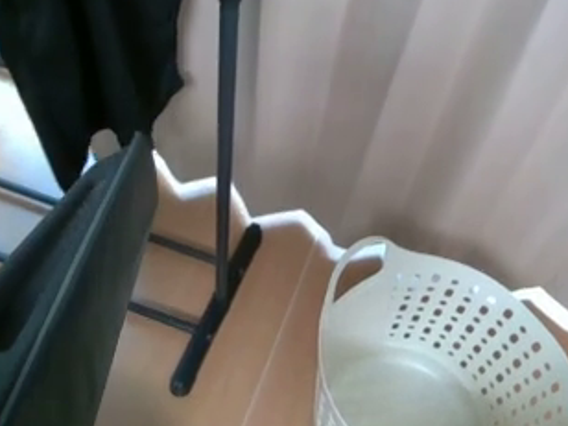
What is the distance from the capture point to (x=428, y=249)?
1.289 m

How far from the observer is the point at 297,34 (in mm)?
950

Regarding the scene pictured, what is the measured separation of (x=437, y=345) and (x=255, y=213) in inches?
19.18

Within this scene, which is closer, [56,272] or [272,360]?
[56,272]

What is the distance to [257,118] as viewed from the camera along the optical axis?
1.107m

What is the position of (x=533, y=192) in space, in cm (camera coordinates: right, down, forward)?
(45.4, -3.6, 104.2)

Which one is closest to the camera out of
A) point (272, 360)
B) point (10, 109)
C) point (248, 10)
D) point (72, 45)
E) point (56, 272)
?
point (56, 272)

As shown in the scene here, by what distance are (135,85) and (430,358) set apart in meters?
0.761

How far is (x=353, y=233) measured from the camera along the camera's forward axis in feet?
4.246

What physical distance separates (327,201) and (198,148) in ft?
0.993

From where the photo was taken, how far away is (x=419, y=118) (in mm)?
1007

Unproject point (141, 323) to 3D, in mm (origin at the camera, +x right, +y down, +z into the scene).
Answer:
(-276, 216, 1198)

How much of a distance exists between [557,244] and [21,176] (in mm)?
1168

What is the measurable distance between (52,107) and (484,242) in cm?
85.2

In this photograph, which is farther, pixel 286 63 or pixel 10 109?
pixel 10 109

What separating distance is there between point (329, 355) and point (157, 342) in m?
0.335

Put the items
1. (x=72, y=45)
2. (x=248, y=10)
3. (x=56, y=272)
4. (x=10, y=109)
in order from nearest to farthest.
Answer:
(x=56, y=272)
(x=72, y=45)
(x=248, y=10)
(x=10, y=109)

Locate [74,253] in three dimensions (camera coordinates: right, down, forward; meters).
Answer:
(-0.051, 0.010, 0.149)

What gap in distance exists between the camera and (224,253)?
1.091 metres

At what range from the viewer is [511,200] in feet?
3.543

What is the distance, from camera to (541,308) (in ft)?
4.290

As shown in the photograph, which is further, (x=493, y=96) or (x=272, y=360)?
(x=272, y=360)

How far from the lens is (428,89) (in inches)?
37.40
